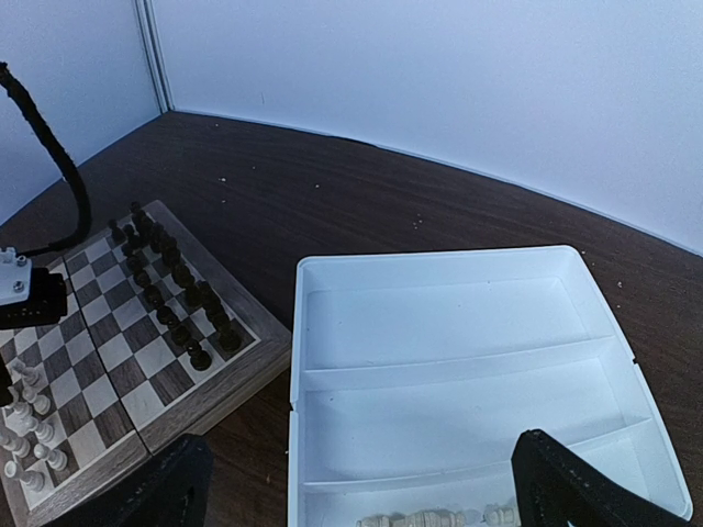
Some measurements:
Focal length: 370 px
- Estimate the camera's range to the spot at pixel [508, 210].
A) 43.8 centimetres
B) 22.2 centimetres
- A
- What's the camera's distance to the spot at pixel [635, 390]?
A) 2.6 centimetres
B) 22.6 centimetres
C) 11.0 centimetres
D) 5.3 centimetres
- B
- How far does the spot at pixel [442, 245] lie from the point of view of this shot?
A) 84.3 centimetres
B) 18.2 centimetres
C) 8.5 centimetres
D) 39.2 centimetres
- D
